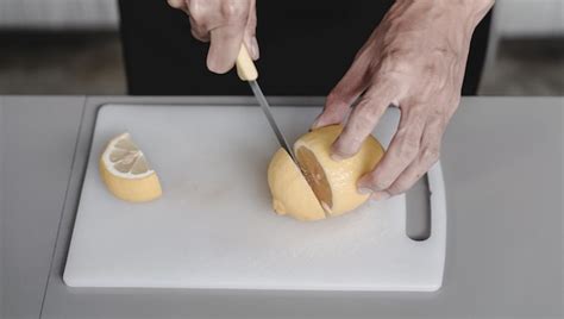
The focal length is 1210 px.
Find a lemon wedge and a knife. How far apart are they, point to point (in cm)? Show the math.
Lemon wedge: at (129, 171), depth ≈ 97.1 cm
Knife: at (251, 77), depth ≈ 92.0 cm
Difference in the image plane ≈ 12.3 cm
Depth difference = 97.1 - 92.0 = 5.1 cm
Distance = sqrt(difference in the image plane^2 + depth difference^2) = sqrt(12.3^2 + 5.1^2) = 13.3 cm
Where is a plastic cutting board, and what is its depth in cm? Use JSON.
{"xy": [236, 212], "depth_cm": 97.2}
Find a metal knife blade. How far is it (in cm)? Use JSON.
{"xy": [270, 117], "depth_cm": 96.5}
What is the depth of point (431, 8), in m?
0.956
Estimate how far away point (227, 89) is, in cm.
118.7
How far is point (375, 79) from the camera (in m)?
0.918
